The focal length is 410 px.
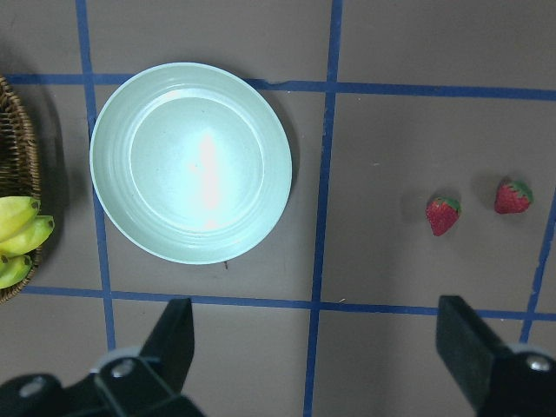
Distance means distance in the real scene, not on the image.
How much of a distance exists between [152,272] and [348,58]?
0.31 metres

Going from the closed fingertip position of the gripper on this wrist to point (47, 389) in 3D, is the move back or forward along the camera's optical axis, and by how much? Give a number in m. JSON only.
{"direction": "back", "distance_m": 0.067}

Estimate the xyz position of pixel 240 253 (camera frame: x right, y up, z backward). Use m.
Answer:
(-0.046, -0.047, -0.417)

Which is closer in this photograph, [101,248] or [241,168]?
[241,168]

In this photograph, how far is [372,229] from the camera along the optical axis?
432 millimetres

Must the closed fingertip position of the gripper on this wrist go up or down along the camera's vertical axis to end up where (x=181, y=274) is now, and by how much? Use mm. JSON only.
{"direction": "down", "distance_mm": 36}

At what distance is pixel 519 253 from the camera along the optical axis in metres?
0.43

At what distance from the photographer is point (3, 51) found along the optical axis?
0.40 meters

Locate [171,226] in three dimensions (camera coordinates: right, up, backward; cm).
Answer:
(-12.0, -2.0, -42.9)

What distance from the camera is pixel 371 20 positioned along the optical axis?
374 mm

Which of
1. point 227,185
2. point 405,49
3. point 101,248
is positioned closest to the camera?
point 405,49

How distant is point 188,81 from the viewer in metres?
0.38

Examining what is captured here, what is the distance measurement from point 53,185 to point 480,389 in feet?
1.46

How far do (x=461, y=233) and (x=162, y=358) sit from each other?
38.8 centimetres

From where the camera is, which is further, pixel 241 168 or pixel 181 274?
pixel 181 274

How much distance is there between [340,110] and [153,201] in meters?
0.21

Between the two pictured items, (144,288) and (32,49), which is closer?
(32,49)

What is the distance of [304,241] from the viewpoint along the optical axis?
0.44 metres

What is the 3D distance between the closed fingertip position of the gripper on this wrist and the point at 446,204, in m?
0.28

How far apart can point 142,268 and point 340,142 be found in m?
0.26

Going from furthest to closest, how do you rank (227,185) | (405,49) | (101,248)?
(101,248), (227,185), (405,49)

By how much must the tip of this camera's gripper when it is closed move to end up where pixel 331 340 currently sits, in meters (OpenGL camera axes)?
(0.043, -0.116, -0.313)

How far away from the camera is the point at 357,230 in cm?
43.3

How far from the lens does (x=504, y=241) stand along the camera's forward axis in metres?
0.43

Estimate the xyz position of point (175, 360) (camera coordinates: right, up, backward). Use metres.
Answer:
(-0.033, -0.046, -0.121)

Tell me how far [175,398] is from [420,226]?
38.5cm

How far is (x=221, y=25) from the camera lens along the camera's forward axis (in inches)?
14.99
